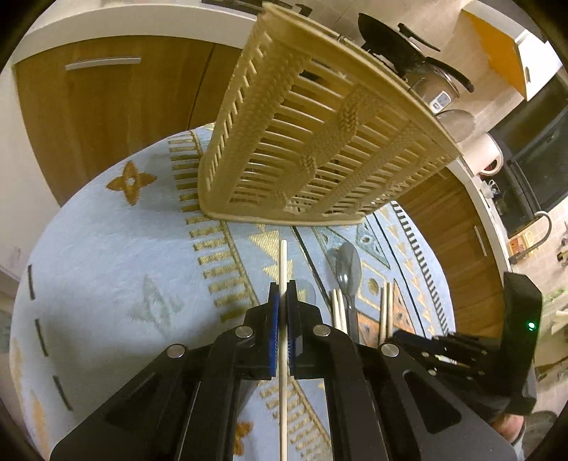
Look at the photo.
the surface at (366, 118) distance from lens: 9 cm
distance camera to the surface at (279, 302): 11 cm
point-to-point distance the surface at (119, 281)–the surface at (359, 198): 20 cm
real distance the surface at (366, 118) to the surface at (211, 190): 11 cm
